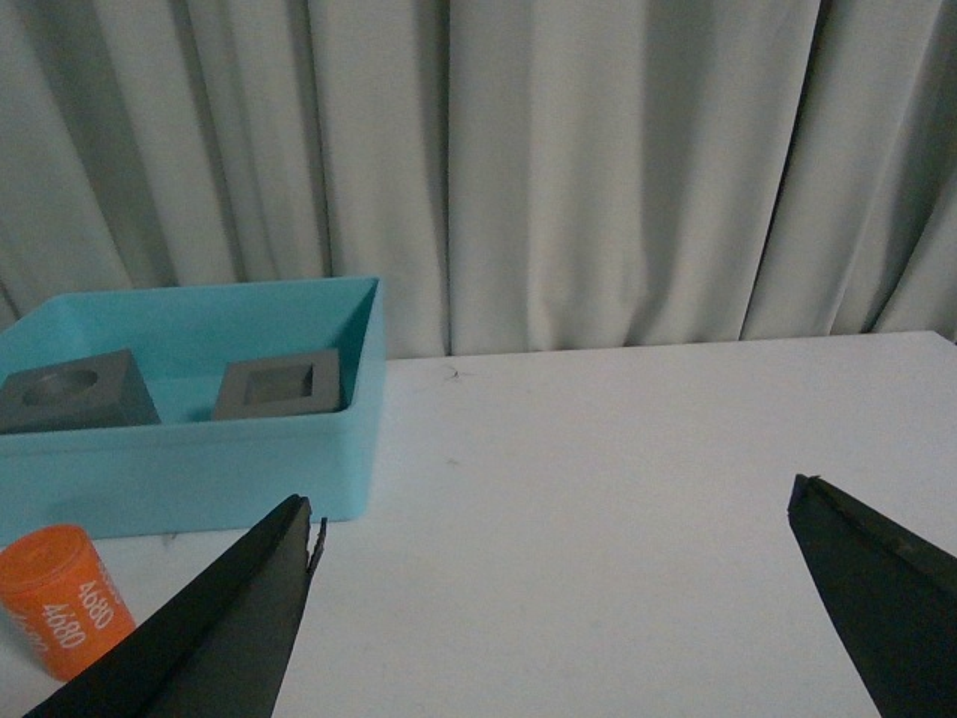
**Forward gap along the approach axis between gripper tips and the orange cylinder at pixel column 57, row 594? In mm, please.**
Approx. 132 mm.

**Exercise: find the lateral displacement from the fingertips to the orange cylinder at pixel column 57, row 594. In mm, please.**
Maybe 231 mm to the left.

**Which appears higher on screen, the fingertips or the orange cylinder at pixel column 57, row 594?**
The fingertips are higher in the photo.

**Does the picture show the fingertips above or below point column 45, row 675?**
In the picture, the fingertips are above point column 45, row 675.

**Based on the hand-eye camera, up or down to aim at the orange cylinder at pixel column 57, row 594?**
The gripper should go down.

